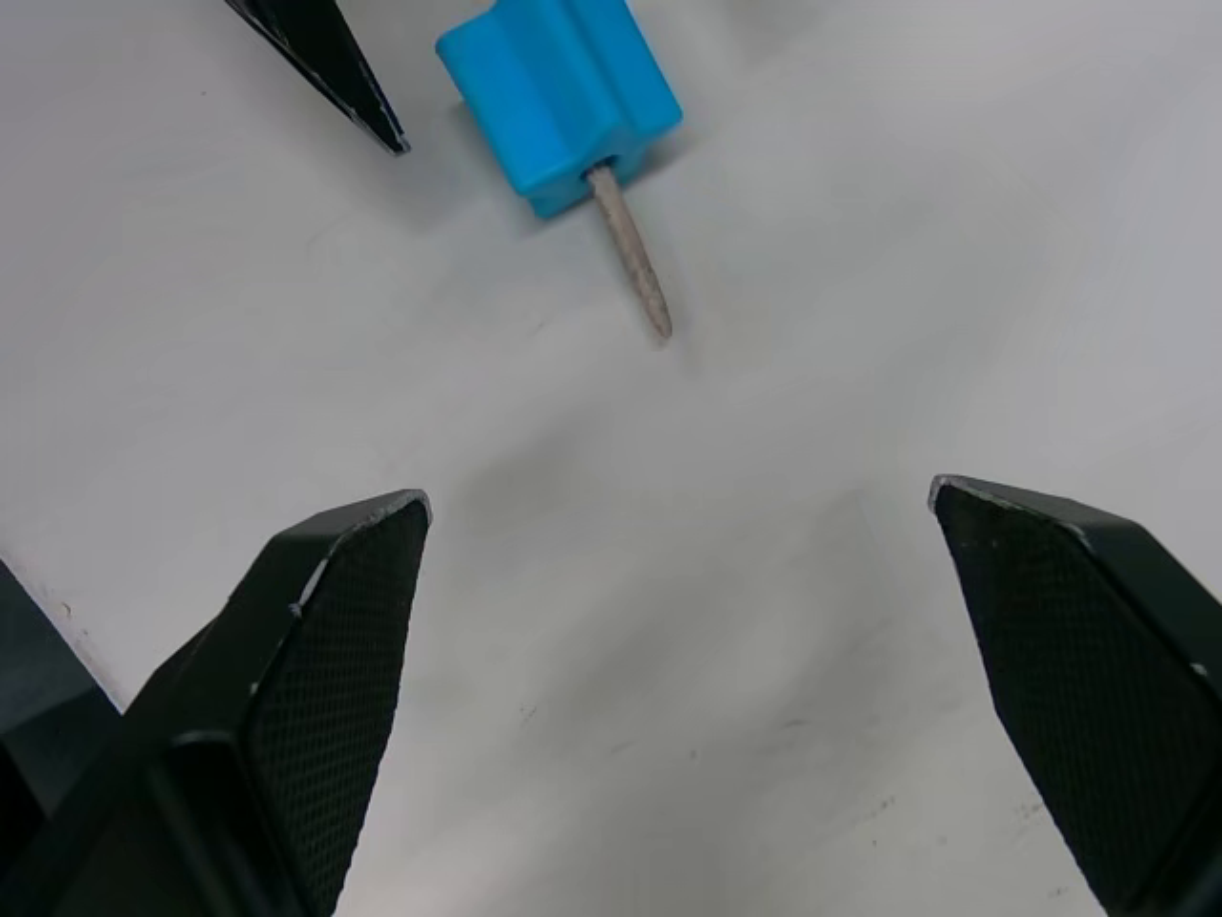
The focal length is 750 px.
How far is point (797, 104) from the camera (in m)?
0.151
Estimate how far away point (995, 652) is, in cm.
8.8
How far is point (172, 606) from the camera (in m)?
0.128
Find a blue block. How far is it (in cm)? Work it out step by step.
Location: (562, 85)
Endpoints: (485, 134), (645, 45)
Span in pixels = sqrt((645 - 485)**2 + (134 - 45)**2) = 183 px
Physical span ~ 3.1 cm
Distance = focal length * physical span / span in pixels = 750 * 3.1 / 183 = 12.7 cm
